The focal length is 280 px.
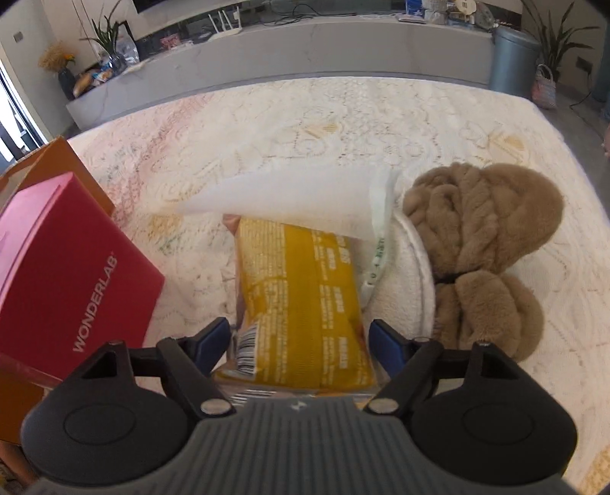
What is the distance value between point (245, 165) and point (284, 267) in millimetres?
188

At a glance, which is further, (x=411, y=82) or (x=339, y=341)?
(x=411, y=82)

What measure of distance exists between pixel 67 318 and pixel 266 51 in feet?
5.328

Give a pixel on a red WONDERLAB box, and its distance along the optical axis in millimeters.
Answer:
(73, 274), 123 millimeters

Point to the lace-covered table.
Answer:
(266, 125)

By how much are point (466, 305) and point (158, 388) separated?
0.546 feet

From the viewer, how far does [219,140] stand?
30.9 centimetres

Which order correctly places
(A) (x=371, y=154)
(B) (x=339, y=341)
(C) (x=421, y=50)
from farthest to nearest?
(C) (x=421, y=50) > (A) (x=371, y=154) > (B) (x=339, y=341)

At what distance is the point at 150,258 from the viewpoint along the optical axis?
22.6 cm

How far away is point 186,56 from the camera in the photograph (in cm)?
130.2

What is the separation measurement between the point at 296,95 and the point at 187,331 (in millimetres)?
323

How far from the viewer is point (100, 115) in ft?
5.555

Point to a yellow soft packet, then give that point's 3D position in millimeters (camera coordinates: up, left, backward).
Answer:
(300, 304), at (-18, 0, -109)

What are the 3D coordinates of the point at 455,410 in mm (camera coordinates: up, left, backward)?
(-37, -37, -54)

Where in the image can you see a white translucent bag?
(305, 201)

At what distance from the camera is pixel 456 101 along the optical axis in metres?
0.296

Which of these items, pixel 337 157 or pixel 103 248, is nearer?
pixel 103 248

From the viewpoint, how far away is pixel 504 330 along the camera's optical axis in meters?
0.095

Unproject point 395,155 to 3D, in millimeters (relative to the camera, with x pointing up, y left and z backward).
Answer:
(95, -88, -247)

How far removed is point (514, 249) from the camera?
0.366ft

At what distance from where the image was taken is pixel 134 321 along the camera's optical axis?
0.175m
